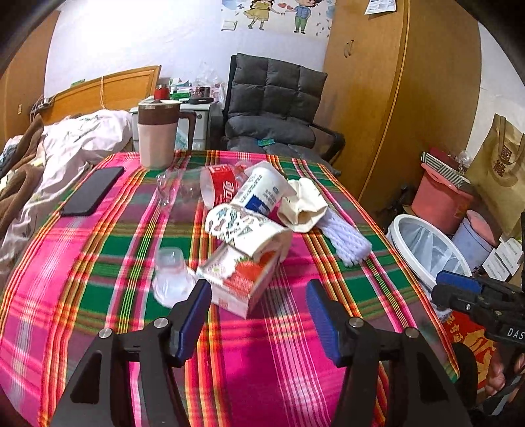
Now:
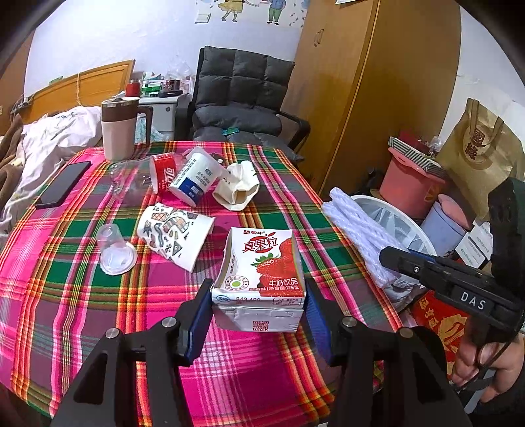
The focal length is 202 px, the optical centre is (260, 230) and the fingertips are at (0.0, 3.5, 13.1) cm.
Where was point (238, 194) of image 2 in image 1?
[300, 214]
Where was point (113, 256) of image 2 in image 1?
[169, 283]
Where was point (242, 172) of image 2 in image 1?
[302, 190]
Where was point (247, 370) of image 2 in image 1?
[335, 400]
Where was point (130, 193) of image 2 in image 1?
[177, 207]
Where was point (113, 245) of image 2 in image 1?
[167, 270]
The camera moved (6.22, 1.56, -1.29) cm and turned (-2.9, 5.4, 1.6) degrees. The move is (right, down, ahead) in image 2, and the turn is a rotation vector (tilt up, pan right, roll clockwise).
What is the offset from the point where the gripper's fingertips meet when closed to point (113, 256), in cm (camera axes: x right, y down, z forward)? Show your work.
In image 1: (169, 283)
Lens distortion: too large to triangulate
Depth by eye ≈ 17.2 cm
Right of the camera ≈ -15.6 cm
Down from the camera ≈ 2.8 cm
From the fingertips = (right, down, depth) − fingertips = (-15.6, 2.8, 17.2) − (0.0, 3.5, 13.1) = (-15.6, -0.7, 4.1) cm
Would closing now pinch that exact spot? no
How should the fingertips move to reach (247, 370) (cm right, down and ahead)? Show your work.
In image 1: (335, 400)
Lens distortion: too large to triangulate
Depth by eye ≈ 13.2 cm
Right of the camera ≈ -1.0 cm
Down from the camera ≈ 11.1 cm
From the fingertips = (right, down, depth) − fingertips = (-1.0, 11.1, 13.2) − (0.0, 3.5, 13.1) = (-1.0, 7.6, 0.1) cm
Would closing now pinch that exact spot? no
